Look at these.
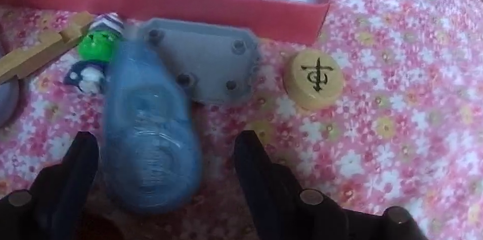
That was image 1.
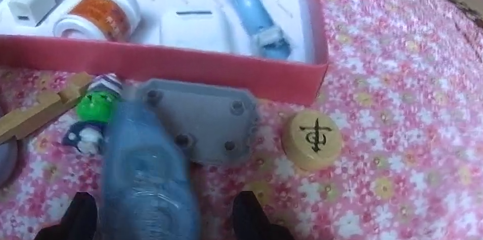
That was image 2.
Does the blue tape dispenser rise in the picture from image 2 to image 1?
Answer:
yes
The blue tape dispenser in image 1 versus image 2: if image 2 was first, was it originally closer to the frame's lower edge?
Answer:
yes
